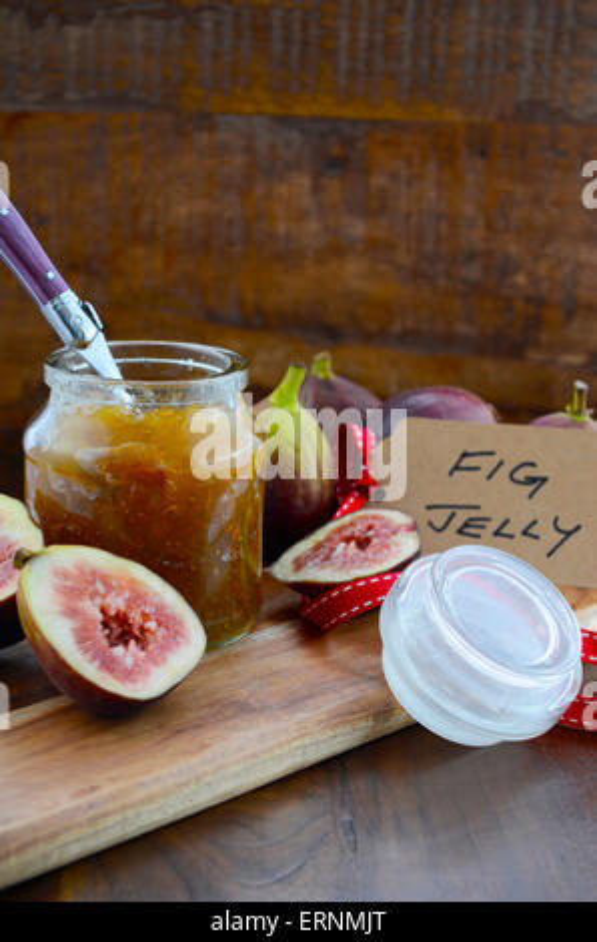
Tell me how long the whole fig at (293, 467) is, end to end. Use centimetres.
Approximately 6.3 cm.

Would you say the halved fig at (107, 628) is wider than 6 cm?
No.

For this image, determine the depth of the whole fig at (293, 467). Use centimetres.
Approximately 57.3 cm.

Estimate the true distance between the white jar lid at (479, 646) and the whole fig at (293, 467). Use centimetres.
Approximately 13.1 cm.

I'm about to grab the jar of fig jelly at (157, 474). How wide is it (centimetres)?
Approximately 7.3 cm.

